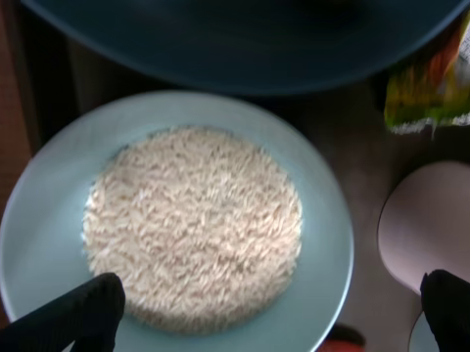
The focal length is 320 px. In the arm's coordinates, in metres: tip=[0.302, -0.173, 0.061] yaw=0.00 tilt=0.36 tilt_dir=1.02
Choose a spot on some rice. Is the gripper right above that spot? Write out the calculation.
Rice: at (194, 210)
Spot straight below the gripper: (250, 234)
Gap right in the image: about -0.024 m
Gap up in the image: about 0.012 m
Image right, in the arm's axes = (cos(yaw), sin(yaw)) = (cos(0.00), sin(0.00)) = (1.000, 0.000)
Image up, in the arm's axes = (-sin(yaw), cos(yaw)) = (0.000, 1.000)
Move = gap right * image right + gap up * image up = -0.024 * (1.000, 0.000) + 0.012 * (0.000, 1.000) = (-0.024, 0.012) m
New position = tip + move = (0.302, -0.173) + (-0.024, 0.012) = (0.278, -0.161) m
Length of the move = sqrt((-0.024)^2 + 0.012^2) = 0.027 m
Lined up (within 0.02 m)? 0.027 >= 0.02, so no
